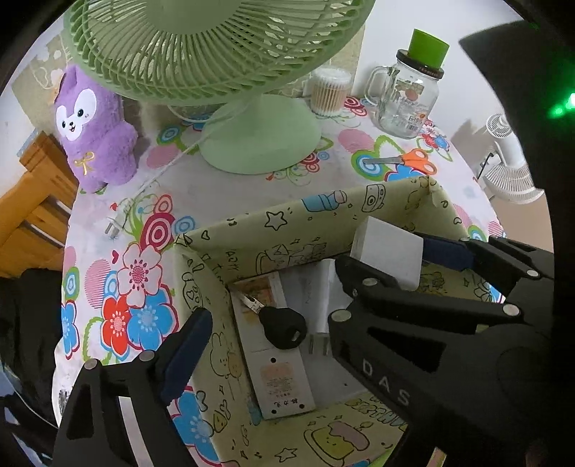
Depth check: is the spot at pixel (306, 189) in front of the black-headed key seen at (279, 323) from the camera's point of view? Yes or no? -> No
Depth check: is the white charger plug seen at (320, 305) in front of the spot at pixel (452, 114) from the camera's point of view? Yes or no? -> Yes
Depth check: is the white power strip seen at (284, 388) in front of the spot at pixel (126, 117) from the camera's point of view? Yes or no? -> Yes
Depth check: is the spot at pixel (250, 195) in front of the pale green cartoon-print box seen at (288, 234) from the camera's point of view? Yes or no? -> No
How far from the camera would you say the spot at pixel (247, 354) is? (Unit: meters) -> It's roughly 0.157 meters from the lens.
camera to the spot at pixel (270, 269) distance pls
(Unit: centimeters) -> 17.6 centimeters from the camera.
